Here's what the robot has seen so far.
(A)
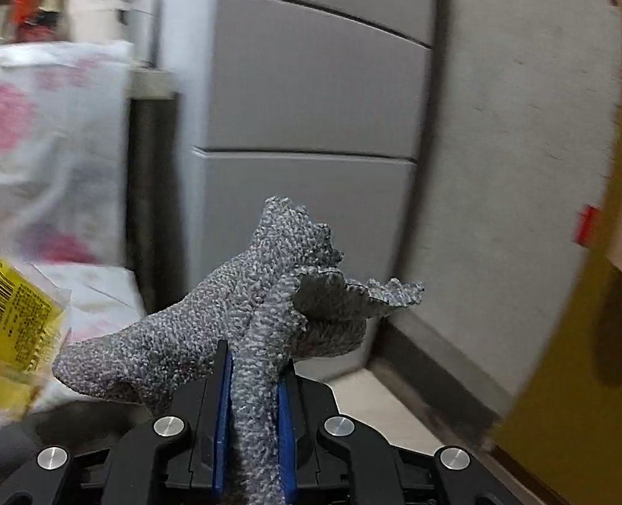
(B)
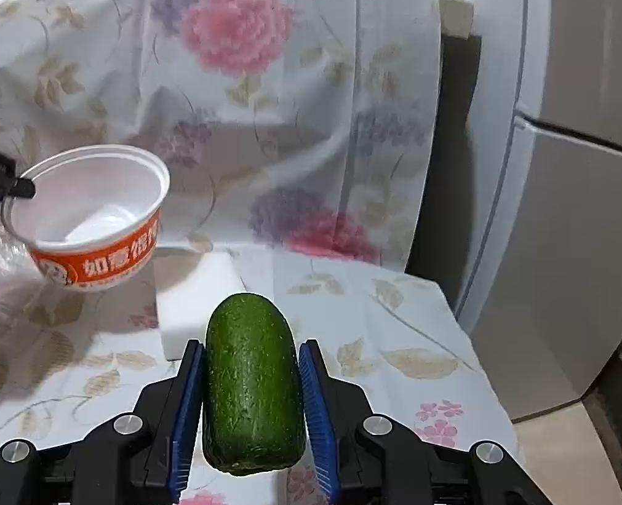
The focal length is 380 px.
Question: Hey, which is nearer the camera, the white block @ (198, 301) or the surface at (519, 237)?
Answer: The white block @ (198, 301).

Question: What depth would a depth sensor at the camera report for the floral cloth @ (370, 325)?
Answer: Approx. 297 millimetres.

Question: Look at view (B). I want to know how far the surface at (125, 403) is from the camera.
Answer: Approx. 210 millimetres.

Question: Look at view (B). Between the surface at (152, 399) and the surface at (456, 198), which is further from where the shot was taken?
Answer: The surface at (456, 198).

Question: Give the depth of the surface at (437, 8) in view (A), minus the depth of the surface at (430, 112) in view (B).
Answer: 422 millimetres.

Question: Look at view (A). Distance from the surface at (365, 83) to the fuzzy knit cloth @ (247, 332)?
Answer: Approx. 671 millimetres.

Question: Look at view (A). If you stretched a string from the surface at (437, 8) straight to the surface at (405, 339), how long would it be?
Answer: Approx. 890 millimetres.

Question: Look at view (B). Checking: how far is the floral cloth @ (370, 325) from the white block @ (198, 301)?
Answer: Approx. 135 millimetres.

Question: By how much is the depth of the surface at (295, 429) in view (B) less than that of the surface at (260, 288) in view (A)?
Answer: 27 millimetres.

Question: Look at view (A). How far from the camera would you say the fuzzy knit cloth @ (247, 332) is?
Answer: Approx. 113 millimetres.

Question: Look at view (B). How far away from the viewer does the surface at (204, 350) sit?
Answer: Approx. 117 millimetres.

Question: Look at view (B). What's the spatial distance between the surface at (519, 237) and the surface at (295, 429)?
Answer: Approx. 424 millimetres.

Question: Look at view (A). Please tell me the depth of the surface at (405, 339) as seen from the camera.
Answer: Approx. 1037 millimetres.

